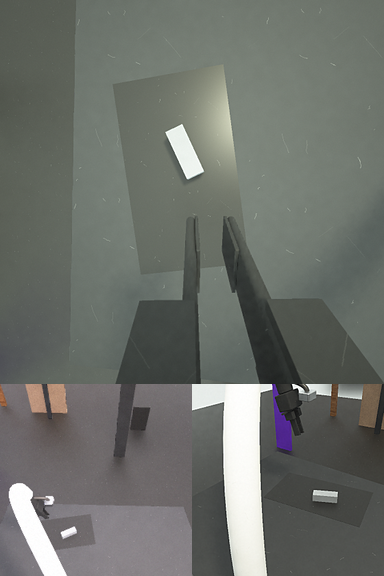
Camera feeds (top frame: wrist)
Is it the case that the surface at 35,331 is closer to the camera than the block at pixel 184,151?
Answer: nope
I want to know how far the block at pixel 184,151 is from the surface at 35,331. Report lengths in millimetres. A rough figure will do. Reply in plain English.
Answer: Straight-line distance, the block at pixel 184,151 to the surface at 35,331: 1566 millimetres.
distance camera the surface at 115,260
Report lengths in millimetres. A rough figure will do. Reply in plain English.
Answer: The surface at 115,260 appears at a camera distance of 376 millimetres.
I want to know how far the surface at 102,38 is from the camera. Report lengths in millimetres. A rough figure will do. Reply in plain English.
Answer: Judging by eye, the surface at 102,38 is 359 millimetres from the camera.
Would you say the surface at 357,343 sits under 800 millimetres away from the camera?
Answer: yep
